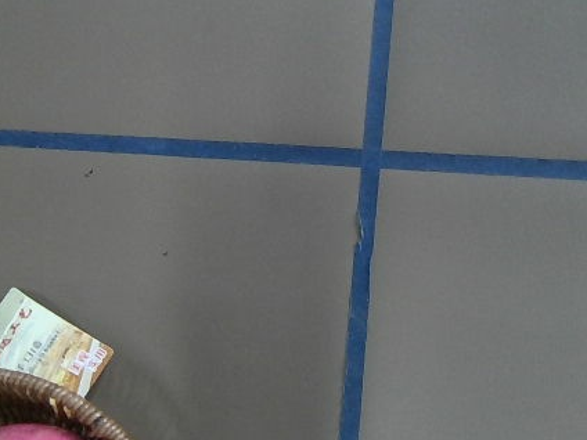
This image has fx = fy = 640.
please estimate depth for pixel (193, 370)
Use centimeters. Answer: 35.3 cm
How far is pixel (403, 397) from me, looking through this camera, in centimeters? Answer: 33.5 cm
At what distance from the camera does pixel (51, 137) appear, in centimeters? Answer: 37.3 cm
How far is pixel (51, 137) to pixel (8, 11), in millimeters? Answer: 82 mm
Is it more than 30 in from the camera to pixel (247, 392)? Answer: no
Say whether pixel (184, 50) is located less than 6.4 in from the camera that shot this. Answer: no
